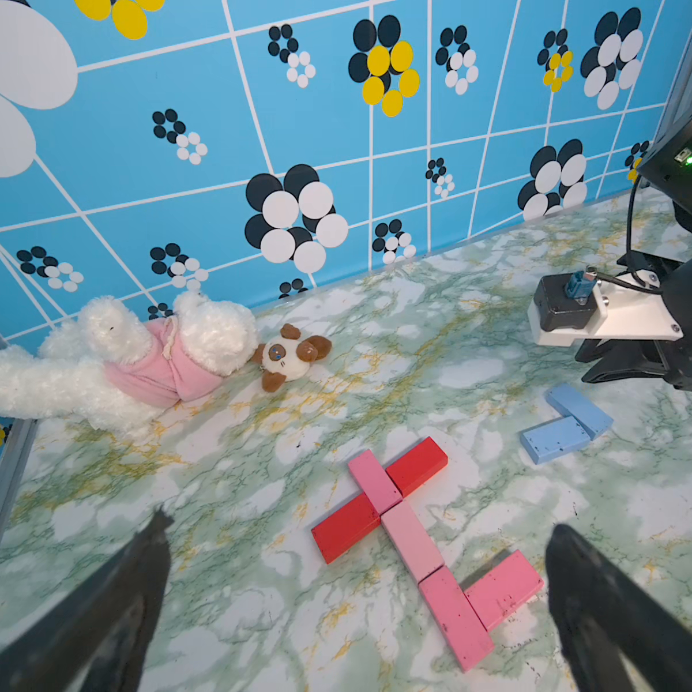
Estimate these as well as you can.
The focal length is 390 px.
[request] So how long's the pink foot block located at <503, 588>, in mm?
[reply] around 60 millimeters
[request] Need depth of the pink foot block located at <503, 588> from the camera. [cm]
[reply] Depth: 31.9 centimeters.
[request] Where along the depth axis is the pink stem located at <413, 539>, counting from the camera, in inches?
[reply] I'd say 13.9 inches.
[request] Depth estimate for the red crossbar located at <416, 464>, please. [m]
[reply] It's roughly 0.407 meters from the lens.
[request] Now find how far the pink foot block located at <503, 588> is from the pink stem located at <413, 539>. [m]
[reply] Best guess: 0.079 meters.
